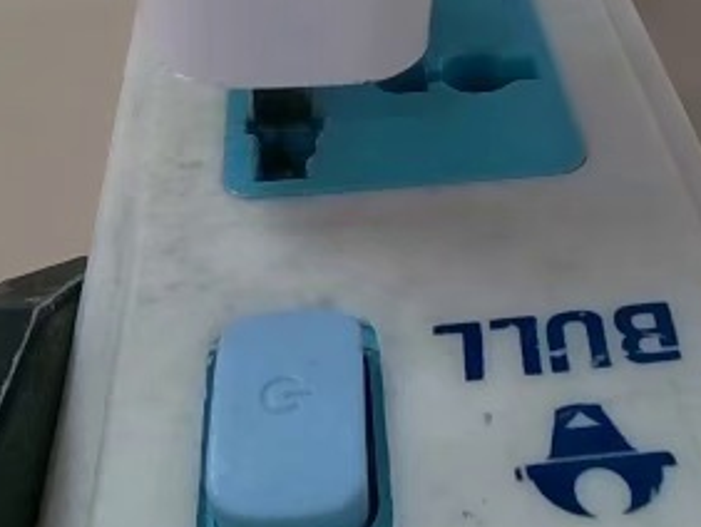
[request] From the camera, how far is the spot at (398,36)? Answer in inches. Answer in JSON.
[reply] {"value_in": 3.1}
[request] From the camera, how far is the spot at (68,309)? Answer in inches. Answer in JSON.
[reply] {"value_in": 3.3}
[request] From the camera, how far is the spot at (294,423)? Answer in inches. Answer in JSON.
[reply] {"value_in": 2.8}
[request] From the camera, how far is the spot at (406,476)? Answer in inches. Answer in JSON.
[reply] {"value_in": 2.7}
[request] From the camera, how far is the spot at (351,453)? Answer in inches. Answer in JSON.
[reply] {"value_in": 2.7}
